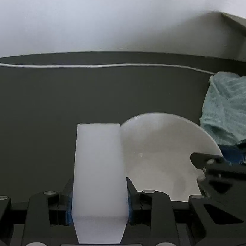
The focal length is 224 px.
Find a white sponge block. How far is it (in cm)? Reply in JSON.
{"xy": [98, 174], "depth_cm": 12.3}
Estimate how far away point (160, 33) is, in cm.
45.6
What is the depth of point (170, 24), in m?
0.443
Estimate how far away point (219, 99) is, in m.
0.346
